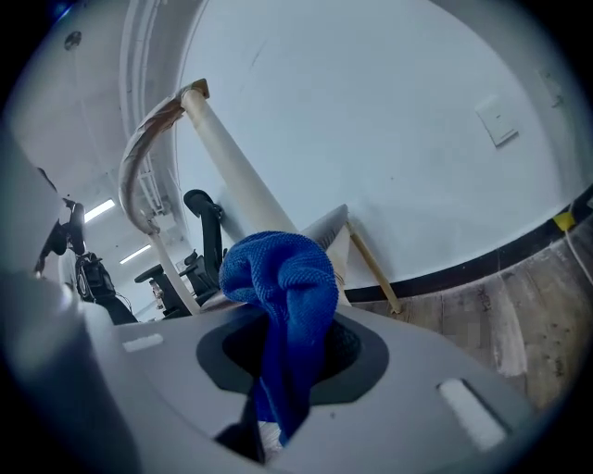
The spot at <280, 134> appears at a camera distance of 0.429m.
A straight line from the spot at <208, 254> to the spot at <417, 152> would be 1.037m long.
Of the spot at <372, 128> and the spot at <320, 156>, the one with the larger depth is the spot at <320, 156>.
